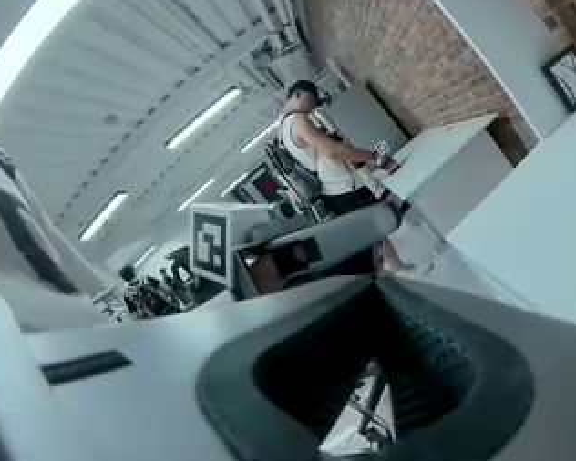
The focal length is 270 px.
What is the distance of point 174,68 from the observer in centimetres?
277.7

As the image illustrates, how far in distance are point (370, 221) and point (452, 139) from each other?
131.3 centimetres

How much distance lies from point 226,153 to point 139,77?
6.946ft

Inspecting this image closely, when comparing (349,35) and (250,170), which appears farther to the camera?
(250,170)

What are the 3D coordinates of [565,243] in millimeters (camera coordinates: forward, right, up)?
(273, 380, -49)

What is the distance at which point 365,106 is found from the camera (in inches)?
96.34

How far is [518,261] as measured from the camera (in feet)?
1.117

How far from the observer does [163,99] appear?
3.240 metres

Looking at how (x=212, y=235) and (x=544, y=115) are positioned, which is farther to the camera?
(x=544, y=115)

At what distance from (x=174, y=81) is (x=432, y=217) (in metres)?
3.227

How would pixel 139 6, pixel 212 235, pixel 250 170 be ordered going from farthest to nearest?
pixel 250 170 → pixel 139 6 → pixel 212 235

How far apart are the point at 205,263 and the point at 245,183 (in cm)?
453.2

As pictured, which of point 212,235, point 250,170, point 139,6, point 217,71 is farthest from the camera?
point 250,170

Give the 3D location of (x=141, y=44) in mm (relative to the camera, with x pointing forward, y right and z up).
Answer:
(2133, -1437, 1509)

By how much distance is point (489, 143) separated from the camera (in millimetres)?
969

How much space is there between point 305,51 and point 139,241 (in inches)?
178.18

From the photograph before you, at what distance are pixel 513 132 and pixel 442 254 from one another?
1.120m

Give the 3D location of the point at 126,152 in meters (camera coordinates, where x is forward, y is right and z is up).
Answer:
(3.519, -2.138, 0.877)

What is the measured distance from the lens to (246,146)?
4.487 m

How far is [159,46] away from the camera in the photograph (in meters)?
2.298

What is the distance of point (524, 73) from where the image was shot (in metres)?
0.421

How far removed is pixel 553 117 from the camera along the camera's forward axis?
43.4 centimetres

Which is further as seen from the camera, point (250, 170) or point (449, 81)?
point (250, 170)
